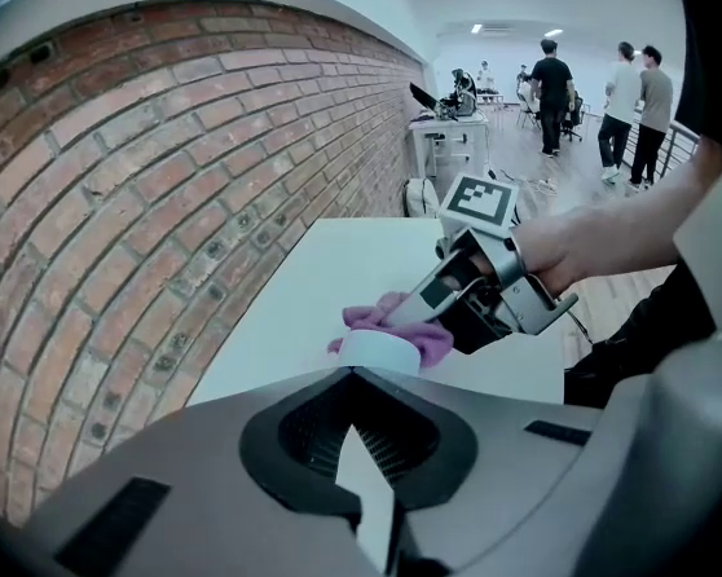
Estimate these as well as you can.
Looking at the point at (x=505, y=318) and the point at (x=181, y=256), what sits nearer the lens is the point at (x=505, y=318).
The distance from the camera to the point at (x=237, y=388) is 31.7 cm.
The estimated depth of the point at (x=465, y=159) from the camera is 238.4 cm.
